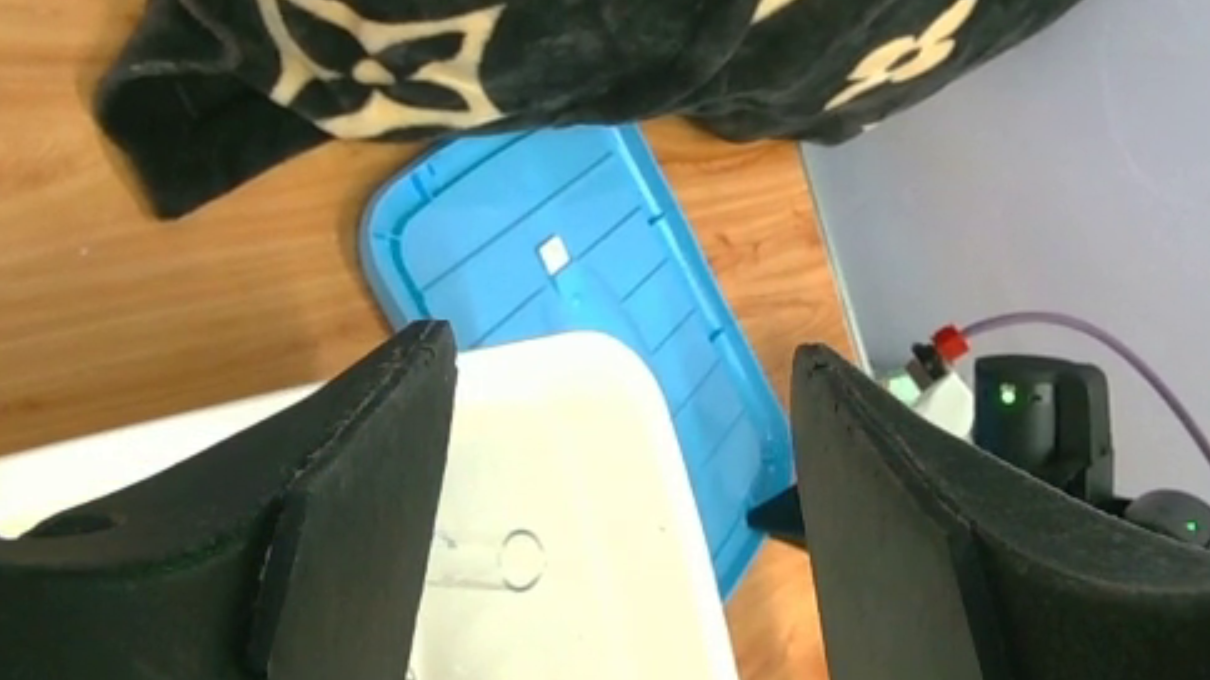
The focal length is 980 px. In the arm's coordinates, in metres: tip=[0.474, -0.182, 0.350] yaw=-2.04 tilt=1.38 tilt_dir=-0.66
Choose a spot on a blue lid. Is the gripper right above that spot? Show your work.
Blue lid: at (538, 233)
Spot straight below the gripper: (9, 523)
Error right in the picture ~ 0.239 m
Error up in the picture ~ 0.197 m
Picture right, in the arm's axes = (cos(yaw), sin(yaw)) = (cos(-2.04), sin(-2.04)) = (-0.452, -0.892)
Picture up, in the arm's axes = (-sin(yaw), cos(yaw)) = (0.892, -0.452)
Move = error right * picture right + error up * picture up = 0.239 * (-0.452, -0.892) + 0.197 * (0.892, -0.452) = (0.068, -0.302) m
Target = tip + move = (0.474, -0.182) + (0.068, -0.302) = (0.542, -0.484) m
Distance to move = sqrt(0.068**2 + (-0.302)**2) = 0.310 m
Lined up (within 0.02 m)? 0.310 >= 0.02, so no
